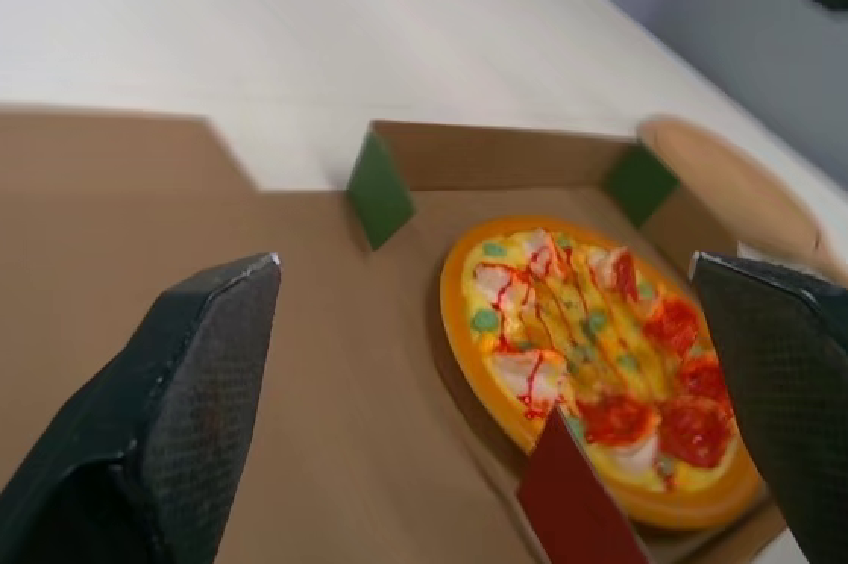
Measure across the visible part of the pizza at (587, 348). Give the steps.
Physical size ≈ 14.4 cm
Edge pixels: (471, 249), (726, 466)
Size in pixels = √((726 - 471)² + (466 - 249)²) = 335 px
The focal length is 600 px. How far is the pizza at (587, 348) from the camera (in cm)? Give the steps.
Distance from the camera = focal length × physical size / size in pixels = 600 × 14.4 / 335 = 25.8 cm
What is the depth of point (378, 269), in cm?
27.7
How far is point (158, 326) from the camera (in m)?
0.071
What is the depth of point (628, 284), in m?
0.324
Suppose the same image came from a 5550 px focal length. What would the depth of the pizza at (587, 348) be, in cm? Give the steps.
Distance from the camera = focal length × physical size / size in pixels = 5550 × 14.4 / 335 = 238.6 cm
